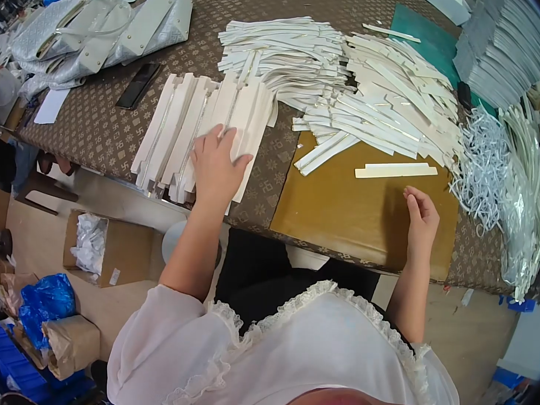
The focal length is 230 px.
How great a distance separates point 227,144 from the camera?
1.160 feet

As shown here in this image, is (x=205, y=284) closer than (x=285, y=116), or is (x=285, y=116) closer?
(x=205, y=284)

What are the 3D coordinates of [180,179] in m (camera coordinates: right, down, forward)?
(-0.167, -0.043, 0.400)

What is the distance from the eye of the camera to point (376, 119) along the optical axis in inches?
17.51

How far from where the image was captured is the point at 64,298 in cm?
106.8

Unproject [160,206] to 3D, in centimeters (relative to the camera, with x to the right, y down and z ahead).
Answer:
(-64.8, 2.8, 123.9)

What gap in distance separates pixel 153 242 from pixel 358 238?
1.168 metres

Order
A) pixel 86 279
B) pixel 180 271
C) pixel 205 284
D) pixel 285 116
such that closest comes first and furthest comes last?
pixel 180 271 < pixel 205 284 < pixel 285 116 < pixel 86 279

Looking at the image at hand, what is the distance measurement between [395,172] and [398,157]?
46mm

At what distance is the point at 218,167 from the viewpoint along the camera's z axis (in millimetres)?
326

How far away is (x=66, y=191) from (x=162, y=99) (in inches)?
67.18

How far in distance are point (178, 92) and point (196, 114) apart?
6.6cm

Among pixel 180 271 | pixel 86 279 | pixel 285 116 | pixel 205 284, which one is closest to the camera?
pixel 180 271

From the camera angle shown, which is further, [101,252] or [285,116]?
[101,252]

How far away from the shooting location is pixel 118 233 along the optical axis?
2.792ft

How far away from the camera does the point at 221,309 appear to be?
0.747 feet

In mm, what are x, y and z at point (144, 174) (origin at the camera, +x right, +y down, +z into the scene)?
(-249, -56, 402)

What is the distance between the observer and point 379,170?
1.413 feet

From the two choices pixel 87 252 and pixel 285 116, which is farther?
pixel 87 252

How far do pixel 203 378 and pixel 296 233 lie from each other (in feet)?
1.023

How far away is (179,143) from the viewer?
1.321 ft

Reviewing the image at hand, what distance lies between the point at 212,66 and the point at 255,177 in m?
0.330

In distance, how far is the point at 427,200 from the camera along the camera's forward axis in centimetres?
34.2
